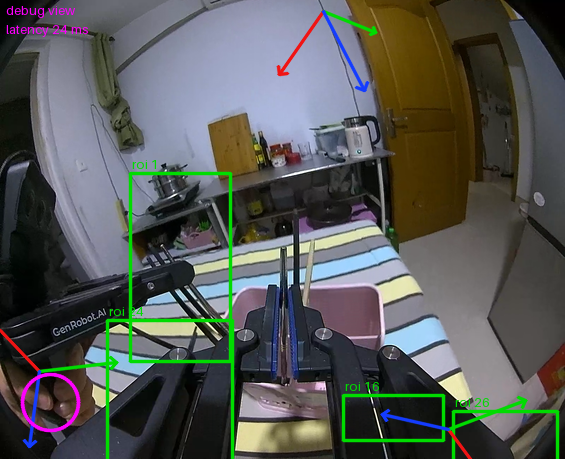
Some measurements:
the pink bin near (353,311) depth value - 205 mm
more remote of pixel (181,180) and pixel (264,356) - Pixel (181,180)
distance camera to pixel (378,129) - 1026 mm
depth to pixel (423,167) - 1218 mm
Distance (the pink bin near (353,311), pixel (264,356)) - 159 mm
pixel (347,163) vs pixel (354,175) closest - Pixel (347,163)
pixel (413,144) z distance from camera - 1140 mm
